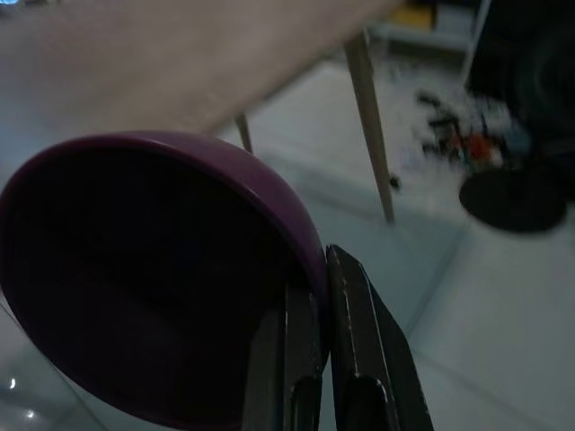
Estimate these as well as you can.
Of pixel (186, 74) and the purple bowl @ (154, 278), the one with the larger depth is pixel (186, 74).
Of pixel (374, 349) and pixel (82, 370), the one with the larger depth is pixel (82, 370).
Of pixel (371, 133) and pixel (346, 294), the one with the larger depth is pixel (371, 133).
